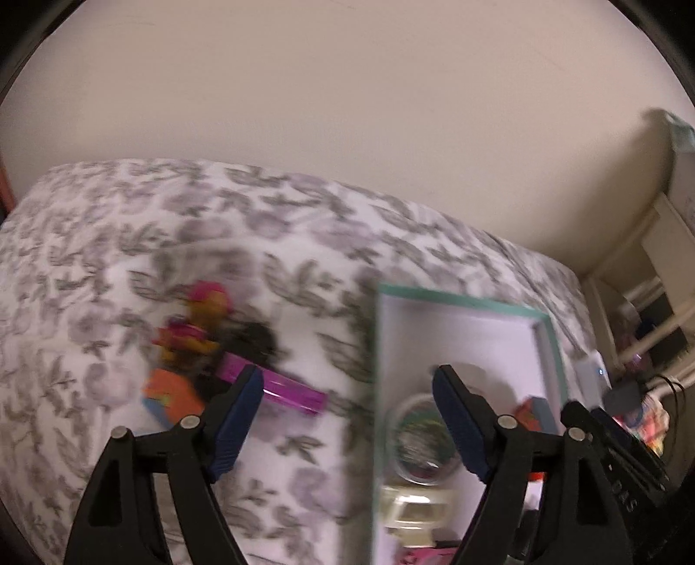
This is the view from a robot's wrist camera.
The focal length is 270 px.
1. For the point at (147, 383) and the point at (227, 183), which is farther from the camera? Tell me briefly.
The farther one is the point at (227, 183).
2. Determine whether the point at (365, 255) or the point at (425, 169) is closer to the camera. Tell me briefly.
Going with the point at (365, 255).
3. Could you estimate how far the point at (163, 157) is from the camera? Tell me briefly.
Somewhere near 33.0 centimetres.
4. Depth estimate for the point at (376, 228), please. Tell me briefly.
Roughly 31.0 centimetres from the viewpoint.
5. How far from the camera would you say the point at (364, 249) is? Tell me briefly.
The point at (364, 249) sits about 28.8 centimetres away.
